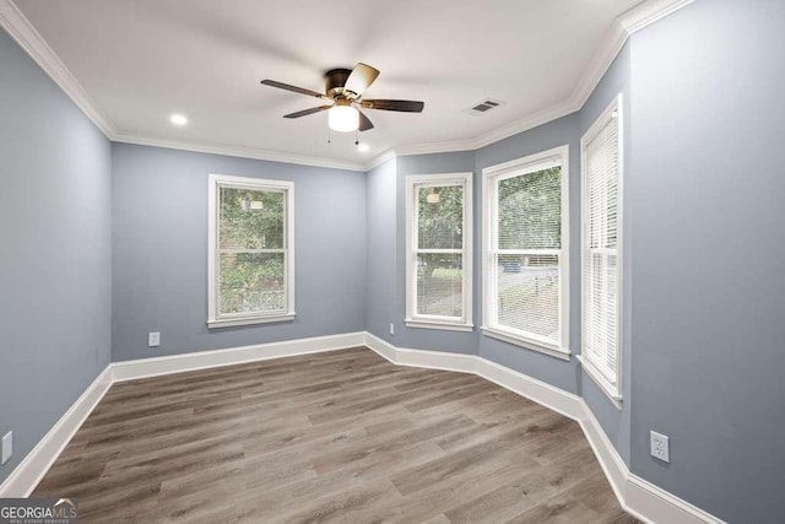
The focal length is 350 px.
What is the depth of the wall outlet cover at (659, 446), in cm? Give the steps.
Edges: (650, 430), (670, 462)
Physical size: about 18.9 cm
Size in pixels = sqrt((670 - 650)^2 + (462 - 430)^2) = 38 px
Distance = focal length * physical size / size in pixels = 350 * 18.9 / 38 = 174.1 cm
